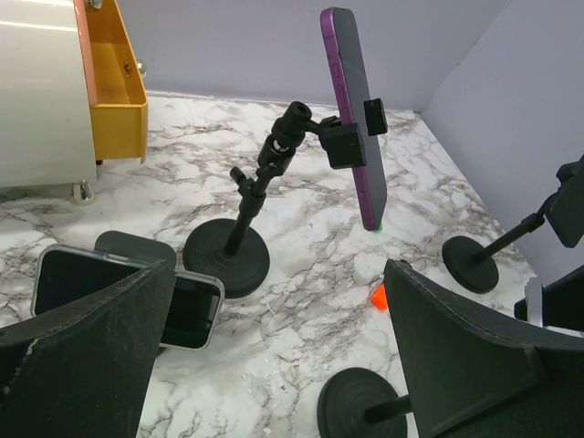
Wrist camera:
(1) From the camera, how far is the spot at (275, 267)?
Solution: 49.2 cm
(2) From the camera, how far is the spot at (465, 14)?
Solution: 71.7 cm
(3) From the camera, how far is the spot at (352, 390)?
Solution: 41.7 cm
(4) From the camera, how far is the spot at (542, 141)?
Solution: 70.5 cm
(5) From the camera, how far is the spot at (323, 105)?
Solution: 77.8 cm
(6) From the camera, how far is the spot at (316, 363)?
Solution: 43.5 cm
